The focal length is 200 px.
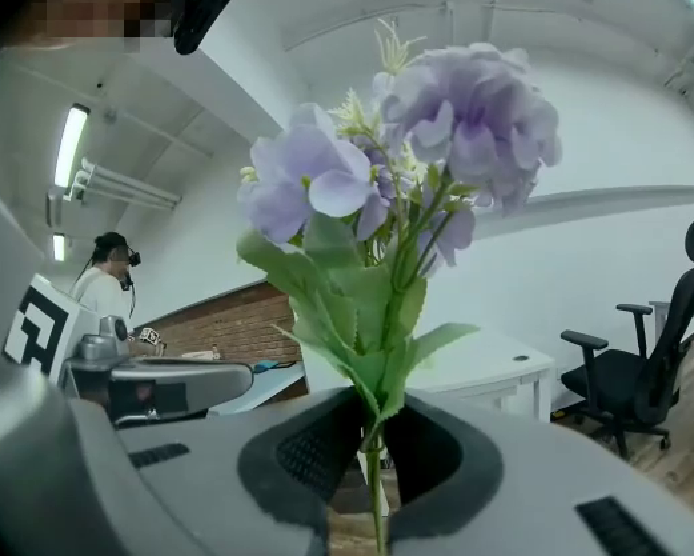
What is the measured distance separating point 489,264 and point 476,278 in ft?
0.35

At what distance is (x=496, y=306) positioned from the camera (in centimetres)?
90.6

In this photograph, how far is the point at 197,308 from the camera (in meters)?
1.67

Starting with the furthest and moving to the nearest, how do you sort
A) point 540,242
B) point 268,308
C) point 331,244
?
point 268,308, point 540,242, point 331,244

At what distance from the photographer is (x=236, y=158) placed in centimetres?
151.8

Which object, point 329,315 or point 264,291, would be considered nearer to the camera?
point 329,315

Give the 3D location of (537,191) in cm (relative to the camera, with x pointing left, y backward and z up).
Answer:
(-100.8, -76.5, 49.6)

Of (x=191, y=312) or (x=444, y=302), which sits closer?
(x=444, y=302)

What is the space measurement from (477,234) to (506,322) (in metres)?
0.52

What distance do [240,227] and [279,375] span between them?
43.57 inches

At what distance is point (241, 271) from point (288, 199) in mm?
1592

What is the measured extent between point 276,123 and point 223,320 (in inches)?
58.80

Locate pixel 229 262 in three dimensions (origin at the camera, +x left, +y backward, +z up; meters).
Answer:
(0.926, -1.510, 0.132)

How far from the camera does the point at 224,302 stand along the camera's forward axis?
1.57m

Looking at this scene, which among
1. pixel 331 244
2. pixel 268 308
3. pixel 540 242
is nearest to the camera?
pixel 331 244

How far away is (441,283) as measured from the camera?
3.380 ft

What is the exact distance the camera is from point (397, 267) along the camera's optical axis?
0.09m

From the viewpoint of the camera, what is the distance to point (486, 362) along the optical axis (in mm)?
619

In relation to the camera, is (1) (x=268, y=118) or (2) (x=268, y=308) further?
(2) (x=268, y=308)

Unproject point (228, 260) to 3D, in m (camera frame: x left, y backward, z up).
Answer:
(0.940, -1.514, 0.143)

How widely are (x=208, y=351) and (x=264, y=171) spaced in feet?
6.86

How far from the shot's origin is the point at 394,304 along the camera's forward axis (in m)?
0.09

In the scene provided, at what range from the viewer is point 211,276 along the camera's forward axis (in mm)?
1579
